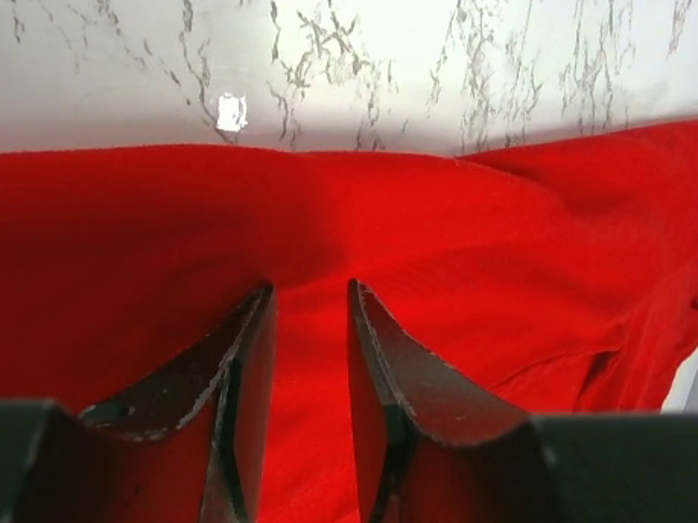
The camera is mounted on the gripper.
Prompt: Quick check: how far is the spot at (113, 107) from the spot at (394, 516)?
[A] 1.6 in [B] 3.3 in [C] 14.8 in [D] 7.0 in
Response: [B] 3.3 in

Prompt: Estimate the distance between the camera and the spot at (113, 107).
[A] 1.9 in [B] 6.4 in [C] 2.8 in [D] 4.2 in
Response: [D] 4.2 in

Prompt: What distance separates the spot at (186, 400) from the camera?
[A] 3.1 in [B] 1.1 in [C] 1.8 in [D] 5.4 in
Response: [A] 3.1 in

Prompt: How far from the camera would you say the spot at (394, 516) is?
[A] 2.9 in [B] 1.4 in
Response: [A] 2.9 in

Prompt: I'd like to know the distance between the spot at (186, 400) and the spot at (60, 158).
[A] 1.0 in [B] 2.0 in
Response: [B] 2.0 in

